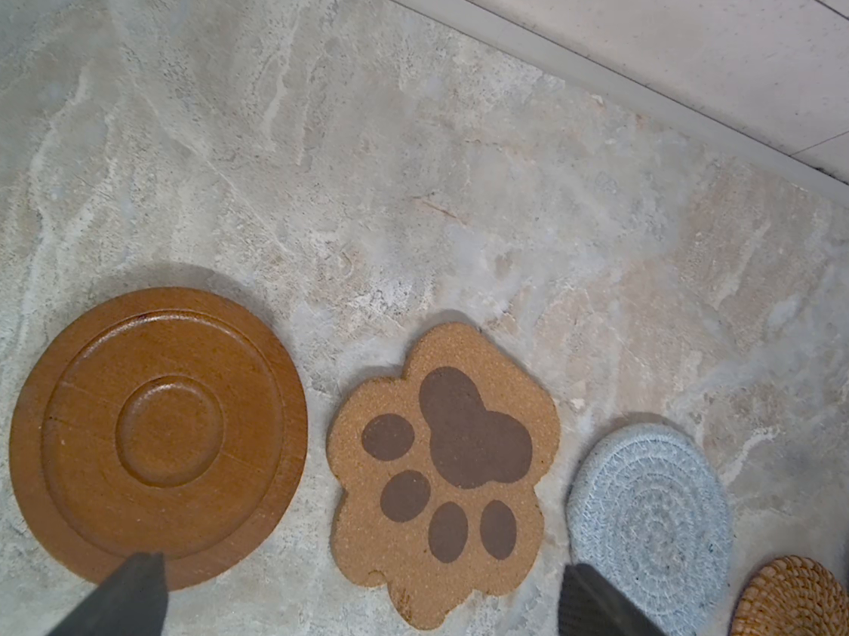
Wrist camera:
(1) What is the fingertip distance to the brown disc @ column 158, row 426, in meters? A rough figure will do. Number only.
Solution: 0.14
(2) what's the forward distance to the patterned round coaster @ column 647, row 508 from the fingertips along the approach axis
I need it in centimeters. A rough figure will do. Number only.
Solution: 13
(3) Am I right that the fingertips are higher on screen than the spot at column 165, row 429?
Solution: no
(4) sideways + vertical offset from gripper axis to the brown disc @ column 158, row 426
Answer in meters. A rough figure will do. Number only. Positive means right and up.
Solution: (-0.08, -0.05)
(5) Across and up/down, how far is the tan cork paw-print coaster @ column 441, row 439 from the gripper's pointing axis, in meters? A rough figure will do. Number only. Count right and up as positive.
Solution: (0.03, -0.08)
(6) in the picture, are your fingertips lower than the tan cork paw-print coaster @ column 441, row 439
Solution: yes
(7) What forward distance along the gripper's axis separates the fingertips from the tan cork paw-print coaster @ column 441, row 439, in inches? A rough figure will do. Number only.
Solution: 5
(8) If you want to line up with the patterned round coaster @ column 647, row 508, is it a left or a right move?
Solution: right
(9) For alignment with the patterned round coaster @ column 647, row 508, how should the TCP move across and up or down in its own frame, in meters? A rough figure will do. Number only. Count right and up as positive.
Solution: (0.15, -0.14)
